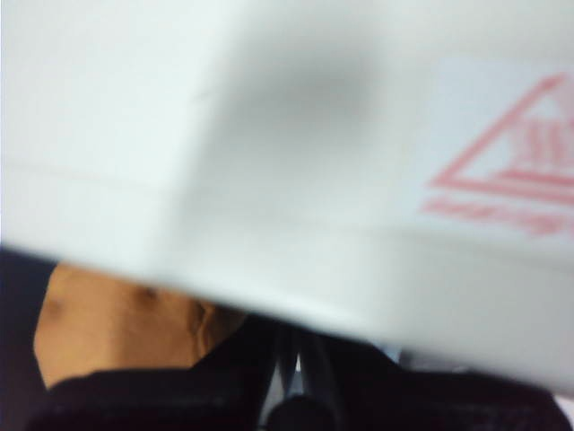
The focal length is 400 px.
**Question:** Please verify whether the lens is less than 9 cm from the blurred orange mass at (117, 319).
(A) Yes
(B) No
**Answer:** B

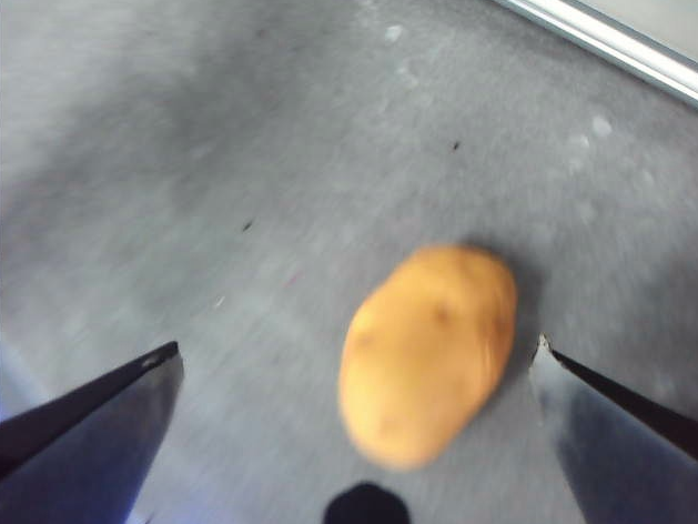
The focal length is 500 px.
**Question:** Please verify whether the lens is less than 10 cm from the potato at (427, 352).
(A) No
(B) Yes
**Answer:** A

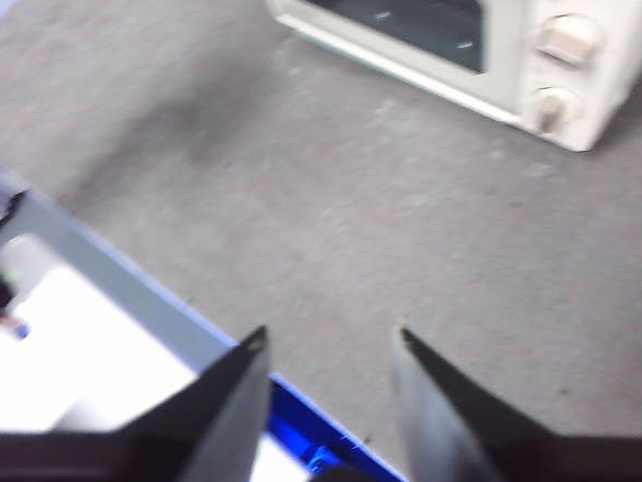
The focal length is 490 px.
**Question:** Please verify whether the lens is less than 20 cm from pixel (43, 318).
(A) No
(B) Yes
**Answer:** A

